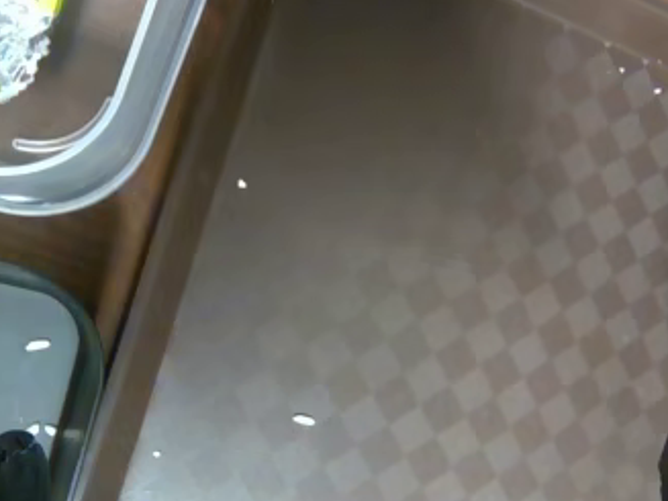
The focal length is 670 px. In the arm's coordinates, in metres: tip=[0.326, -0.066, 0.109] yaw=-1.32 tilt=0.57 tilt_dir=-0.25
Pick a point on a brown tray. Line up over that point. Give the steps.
Brown tray: pixel (489, 150)
Spot straight below the gripper: (235, 351)
Offset right in the image ≈ 0.085 m
Offset up in the image ≈ 0.067 m
Image right, in the arm's axes = (cos(yaw), sin(yaw)) = (cos(-1.32), sin(-1.32)) = (0.248, -0.969)
Image up, in the arm's axes = (-sin(yaw), cos(yaw)) = (0.969, 0.248)
Move = offset right × image right + offset up × image up = 0.085 × (0.248, -0.969) + 0.067 × (0.969, 0.248) = (0.086, -0.066) m
Goal = tip + move = (0.326, -0.066) + (0.086, -0.066) = (0.412, -0.132) m
Length of the move = √(0.086² + (-0.066)²) = 0.108 m
Lined up before moving (within 0.02 m)? 0.108 ≥ 0.02, so no
